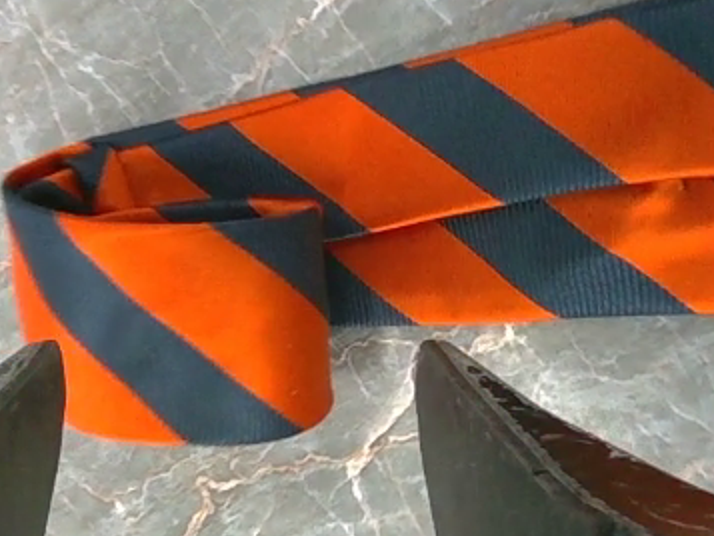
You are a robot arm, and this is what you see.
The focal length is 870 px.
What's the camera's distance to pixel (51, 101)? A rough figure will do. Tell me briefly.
Somewhere near 0.24 m.
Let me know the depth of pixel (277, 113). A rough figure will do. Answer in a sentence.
The depth is 0.20 m.
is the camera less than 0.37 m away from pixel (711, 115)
Yes.
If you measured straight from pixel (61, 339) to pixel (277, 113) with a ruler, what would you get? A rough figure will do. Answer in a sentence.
It's about 0.07 m.
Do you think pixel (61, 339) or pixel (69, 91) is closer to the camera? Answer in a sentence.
Pixel (61, 339) is nearer.
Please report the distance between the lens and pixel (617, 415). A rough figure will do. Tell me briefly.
About 0.20 m.
